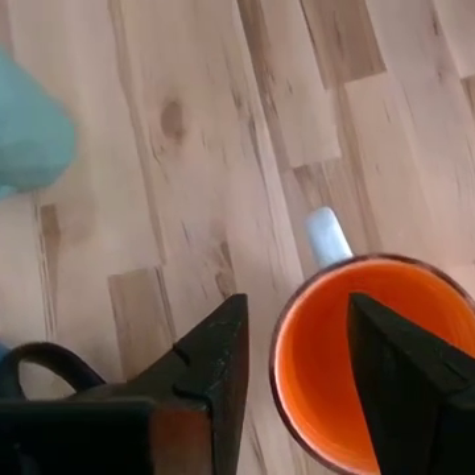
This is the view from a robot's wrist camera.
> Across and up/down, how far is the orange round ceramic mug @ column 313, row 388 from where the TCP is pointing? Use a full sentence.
Centering the claw on the orange round ceramic mug @ column 313, row 388 means moving it 1.1cm to the right and 6.7cm down.
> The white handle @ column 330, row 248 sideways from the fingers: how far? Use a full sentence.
Centering the tool tip on the white handle @ column 330, row 248 calls for a sideways translation of 1.9cm to the right.
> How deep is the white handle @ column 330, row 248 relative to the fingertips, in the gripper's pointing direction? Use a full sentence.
The fingertips would draw even with the white handle @ column 330, row 248 after a forward move of 7.9cm.
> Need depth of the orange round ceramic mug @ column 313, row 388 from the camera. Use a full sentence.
From where the picture was taken, the orange round ceramic mug @ column 313, row 388 is about 18.2cm away.
